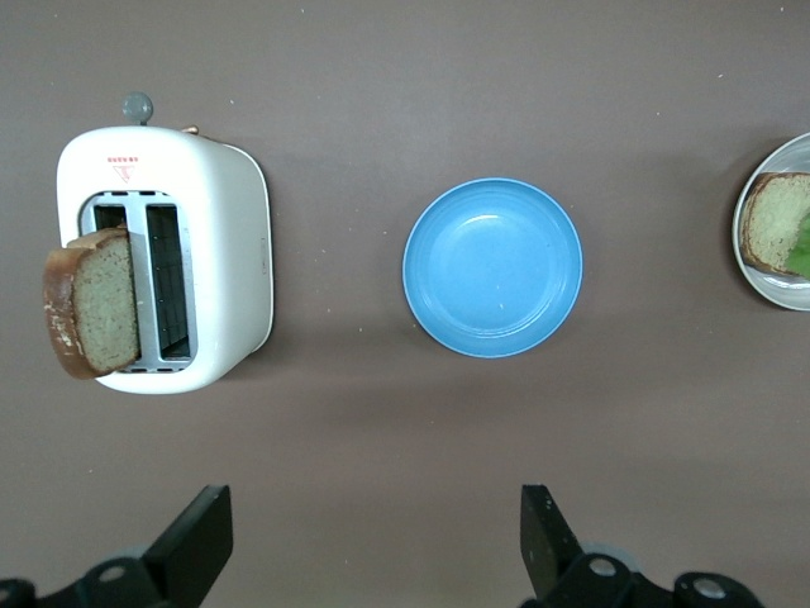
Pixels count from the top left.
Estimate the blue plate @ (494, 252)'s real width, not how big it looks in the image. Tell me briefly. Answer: The real-world width of the blue plate @ (494, 252) is close to 19.7 cm.
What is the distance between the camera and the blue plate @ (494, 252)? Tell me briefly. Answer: The distance between the lens and the blue plate @ (494, 252) is 55.0 cm.
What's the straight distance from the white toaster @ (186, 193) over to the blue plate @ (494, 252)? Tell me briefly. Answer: The distance from the white toaster @ (186, 193) to the blue plate @ (494, 252) is 31.9 cm.
